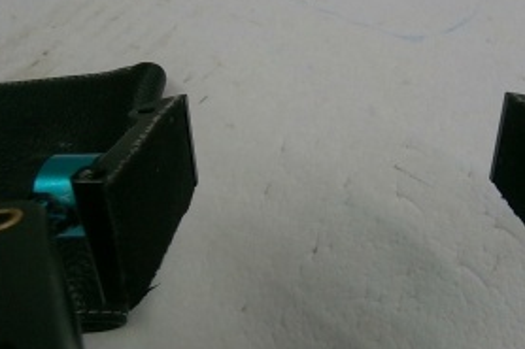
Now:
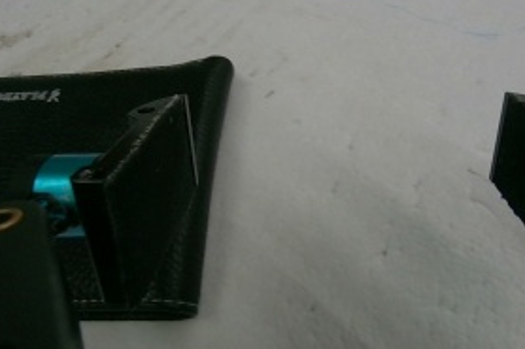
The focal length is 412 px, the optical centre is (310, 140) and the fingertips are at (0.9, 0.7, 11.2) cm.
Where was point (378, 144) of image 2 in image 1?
[309, 145]
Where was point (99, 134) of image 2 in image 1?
[21, 146]
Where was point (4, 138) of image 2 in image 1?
out of view
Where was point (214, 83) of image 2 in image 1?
[144, 91]
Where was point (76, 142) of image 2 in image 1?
out of view
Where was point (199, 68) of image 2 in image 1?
[129, 76]
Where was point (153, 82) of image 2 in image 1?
[82, 90]
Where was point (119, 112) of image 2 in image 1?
[45, 122]
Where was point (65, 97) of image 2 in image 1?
out of view
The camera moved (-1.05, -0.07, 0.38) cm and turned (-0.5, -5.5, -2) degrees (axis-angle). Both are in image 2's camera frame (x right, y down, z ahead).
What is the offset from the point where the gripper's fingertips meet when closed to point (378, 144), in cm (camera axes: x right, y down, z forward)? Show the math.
Same point in image 1: (309, 145)
Lens distortion: small
With the camera's turn undone = (309, 145) rotated by (0.5, 5.5, 2) degrees = (349, 142)
Parallax in x = 349 − 378 = -29 px
Pixels from centre = 349 − 310 = 39 px
Depth = (focal length × move right − pixels from centre × move ahead) / parallax = (412 × (-1.05) − 39 × 0.38) / (-29) = (-432.6 − 14.82) / (-29) = -447.42 / (-29) = 15.4 cm
Right of the camera = (x − centre x) × depth / focal length = (378 − 310) × 15.4 / 412 = 2.5 cm
Down from the camera = (y − centre y) × depth / focal length = (144 − 140) × 15.4 / 412 = 0.1 cm
Offset = (right, down, depth) − fingertips = (2.5, 0.1, 15.4) − (0.9, 0.7, 11.2) = (1.6, -0.6, 4.2) cm
Between the fingers? no
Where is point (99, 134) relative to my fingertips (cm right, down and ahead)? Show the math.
Same point in image 1: (21, 146)
Lens distortion: small
With the camera's turn undone = (21, 146) rotated by (0.5, 5.5, 2) degrees = (76, 133)
Parallax in x = 76 − 99 = -23 px
Pixels from centre = 76 − 310 = -234 px
Depth = (focal length × move right − pixels from centre × move ahead) / parallax = (412 × (-1.05) − (-234) × 0.38) / (-23) = (-432.6 − (-88.92)) / (-23) = -343.68 / (-23) = 14.9 cm
Right of the camera = (x − centre x) × depth / focal length = (99 − 310) × 14.9 / 412 = -7.6 cm
Down from the camera = (y − centre y) × depth / focal length = (134 − 140) × 14.9 / 412 = -0.2 cm
Offset = (right, down, depth) − fingertips = (-7.6, -0.2, 14.9) − (0.9, 0.7, 11.2) = (-8.5, -0.9, 3.7) cm
Between the fingers? no
